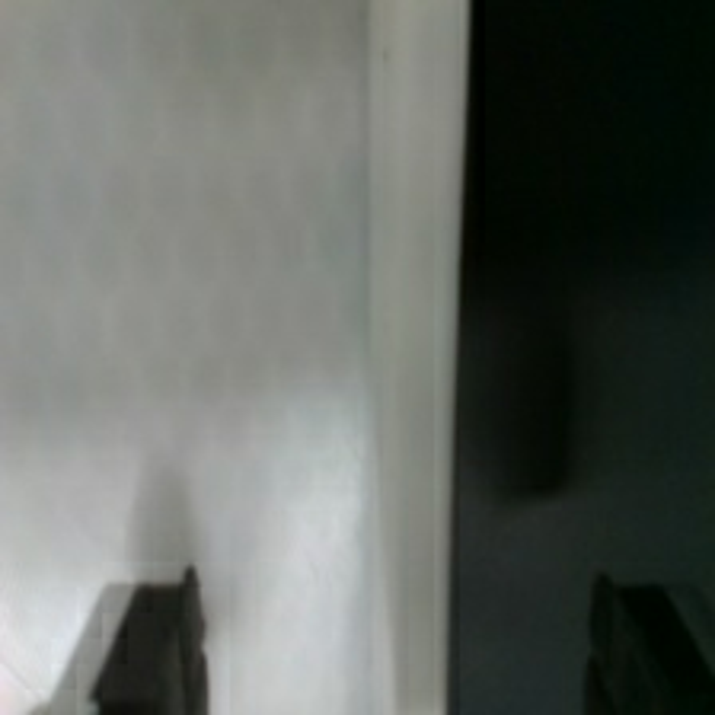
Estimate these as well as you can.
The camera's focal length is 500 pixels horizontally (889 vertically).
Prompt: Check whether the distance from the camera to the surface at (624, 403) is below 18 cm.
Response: Yes

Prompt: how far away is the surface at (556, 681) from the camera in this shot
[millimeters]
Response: 106 mm, roughly.

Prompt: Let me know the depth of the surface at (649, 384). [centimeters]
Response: 9.4 cm.

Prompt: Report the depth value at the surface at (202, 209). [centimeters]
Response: I'd say 7.8 cm.

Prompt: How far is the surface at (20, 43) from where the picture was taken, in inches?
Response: 2.8 in, roughly.

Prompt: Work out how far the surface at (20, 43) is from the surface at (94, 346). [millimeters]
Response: Looks like 26 mm.

